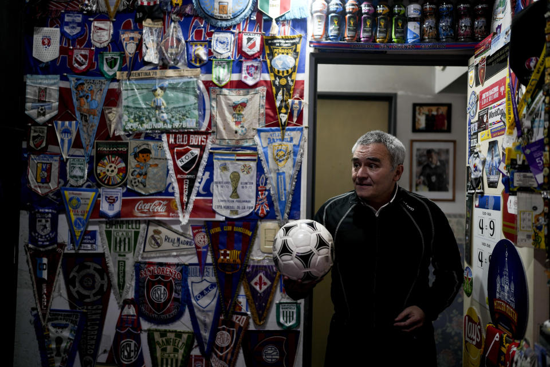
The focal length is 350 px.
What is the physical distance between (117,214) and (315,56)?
1670 mm

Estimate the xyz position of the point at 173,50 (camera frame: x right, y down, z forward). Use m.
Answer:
(-0.67, -0.87, 2.33)

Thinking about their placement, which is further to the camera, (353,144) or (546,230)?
(353,144)

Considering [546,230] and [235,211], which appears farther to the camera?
[235,211]

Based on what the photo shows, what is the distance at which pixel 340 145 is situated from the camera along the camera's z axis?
340 centimetres

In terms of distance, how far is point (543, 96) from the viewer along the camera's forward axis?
1.28 meters

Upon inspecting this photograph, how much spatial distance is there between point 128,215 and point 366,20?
198 centimetres

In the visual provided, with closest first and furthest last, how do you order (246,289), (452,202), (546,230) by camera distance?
(546,230) → (246,289) → (452,202)

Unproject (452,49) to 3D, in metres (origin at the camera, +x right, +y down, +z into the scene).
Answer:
(1.10, -0.84, 2.21)

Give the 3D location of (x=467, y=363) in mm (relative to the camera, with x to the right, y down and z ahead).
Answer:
(1129, 1055, 2078)

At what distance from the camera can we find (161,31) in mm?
2357

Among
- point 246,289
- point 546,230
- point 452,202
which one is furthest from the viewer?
point 452,202

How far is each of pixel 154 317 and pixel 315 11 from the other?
2.22 m

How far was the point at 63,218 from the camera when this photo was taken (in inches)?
94.1

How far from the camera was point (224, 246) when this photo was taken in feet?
7.58

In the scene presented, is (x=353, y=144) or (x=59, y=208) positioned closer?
(x=59, y=208)

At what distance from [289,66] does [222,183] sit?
87 centimetres

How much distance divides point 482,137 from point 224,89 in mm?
1593

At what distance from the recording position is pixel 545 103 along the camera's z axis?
124 centimetres

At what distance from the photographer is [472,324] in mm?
2037

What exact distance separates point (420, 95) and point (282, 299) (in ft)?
7.51

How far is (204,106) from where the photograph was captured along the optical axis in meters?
2.36

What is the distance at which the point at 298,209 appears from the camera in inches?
90.4
